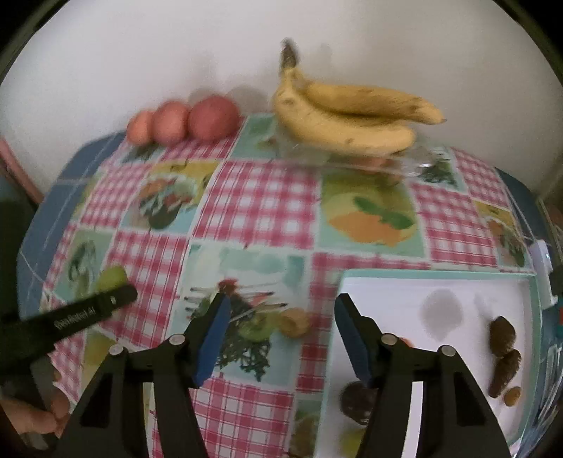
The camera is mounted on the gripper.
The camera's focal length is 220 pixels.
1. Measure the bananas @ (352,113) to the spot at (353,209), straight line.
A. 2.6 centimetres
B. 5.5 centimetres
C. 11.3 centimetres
C
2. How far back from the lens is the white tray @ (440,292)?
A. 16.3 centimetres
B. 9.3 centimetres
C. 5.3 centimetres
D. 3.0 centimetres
A
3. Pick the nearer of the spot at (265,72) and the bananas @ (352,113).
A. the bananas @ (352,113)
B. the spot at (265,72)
A
